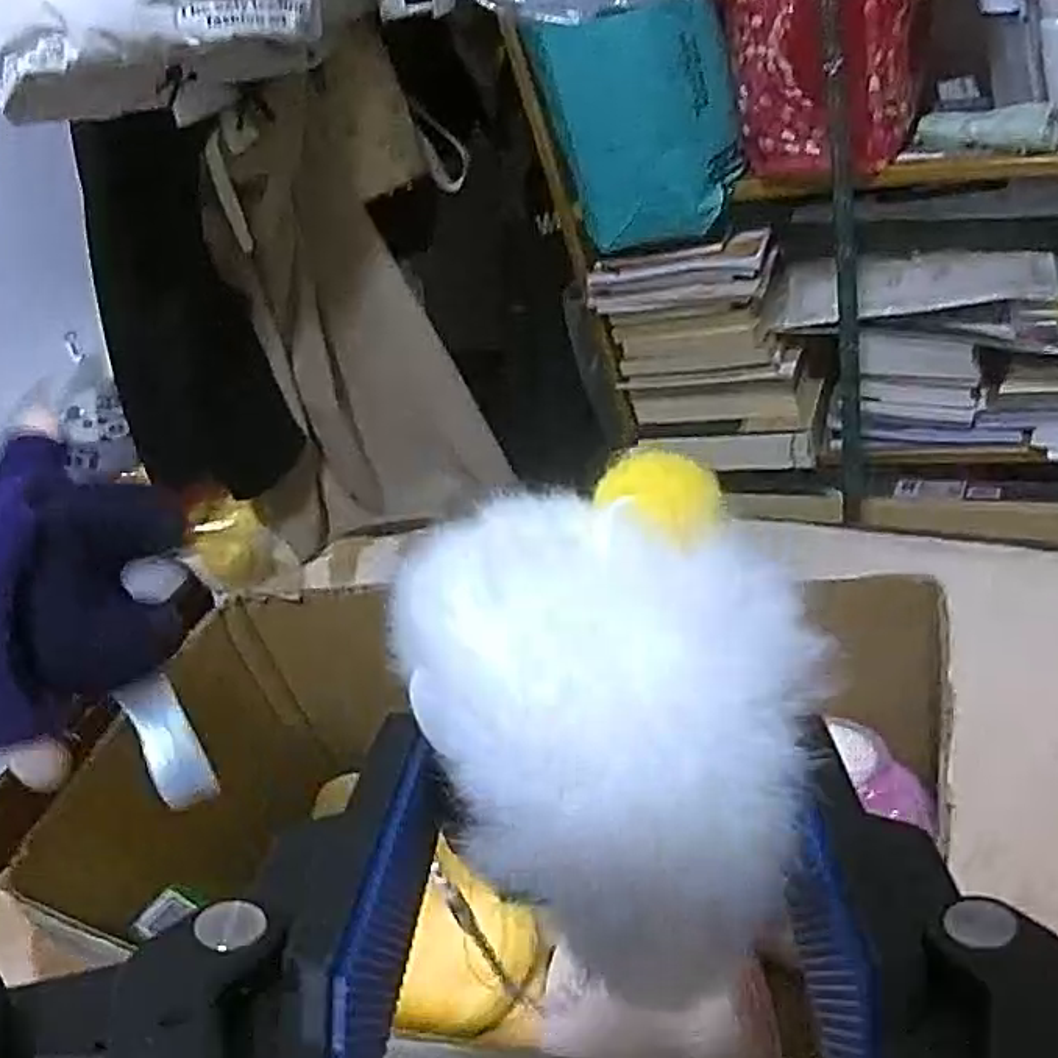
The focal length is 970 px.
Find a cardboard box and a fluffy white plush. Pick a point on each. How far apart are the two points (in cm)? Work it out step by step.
Cardboard box: at (291, 688), depth ≈ 34.8 cm
Fluffy white plush: at (620, 688), depth ≈ 9.7 cm
Offset across the image ≈ 13.2 cm
Depth offset = 34.8 - 9.7 = 25.1 cm
Straight-line distance = sqrt(offset across the image^2 + depth offset^2) = sqrt(13.2^2 + 25.1^2) = 28.4 cm
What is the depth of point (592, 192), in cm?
95.1
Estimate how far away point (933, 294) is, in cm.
94.3
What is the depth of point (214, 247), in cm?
93.3
